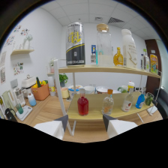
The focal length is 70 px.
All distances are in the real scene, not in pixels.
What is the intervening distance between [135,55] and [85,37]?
2.020 metres

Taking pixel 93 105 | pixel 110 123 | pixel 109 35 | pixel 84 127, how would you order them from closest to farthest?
1. pixel 110 123
2. pixel 109 35
3. pixel 93 105
4. pixel 84 127

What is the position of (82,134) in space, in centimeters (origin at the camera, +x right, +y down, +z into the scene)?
(-0.6, 26.5, 27.0)

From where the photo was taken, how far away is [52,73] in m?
1.243

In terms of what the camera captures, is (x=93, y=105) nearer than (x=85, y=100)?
No

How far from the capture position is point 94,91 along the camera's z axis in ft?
2.003

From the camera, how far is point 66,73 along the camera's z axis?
2.022 m

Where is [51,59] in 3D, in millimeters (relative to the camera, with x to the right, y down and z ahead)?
(-700, -534, 1210)

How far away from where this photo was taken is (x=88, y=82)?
2.078m

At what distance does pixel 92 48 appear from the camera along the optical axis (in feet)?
5.720

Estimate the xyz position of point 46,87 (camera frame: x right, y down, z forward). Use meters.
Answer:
(-0.402, 0.031, 0.613)

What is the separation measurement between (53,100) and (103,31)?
659 mm

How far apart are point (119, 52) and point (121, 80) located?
6.846 ft

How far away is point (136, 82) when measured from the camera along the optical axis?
197.6 centimetres

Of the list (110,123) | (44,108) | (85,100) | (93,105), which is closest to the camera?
(110,123)

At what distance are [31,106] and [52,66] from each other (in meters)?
1.030

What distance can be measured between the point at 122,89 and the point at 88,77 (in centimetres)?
145.8

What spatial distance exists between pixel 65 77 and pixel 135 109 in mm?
1360

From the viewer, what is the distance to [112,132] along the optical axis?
0.222 ft

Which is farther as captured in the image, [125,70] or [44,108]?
[44,108]

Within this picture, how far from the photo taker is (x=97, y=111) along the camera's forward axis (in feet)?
0.791

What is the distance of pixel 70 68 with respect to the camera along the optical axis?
0.498ft

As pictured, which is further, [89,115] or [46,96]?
[46,96]
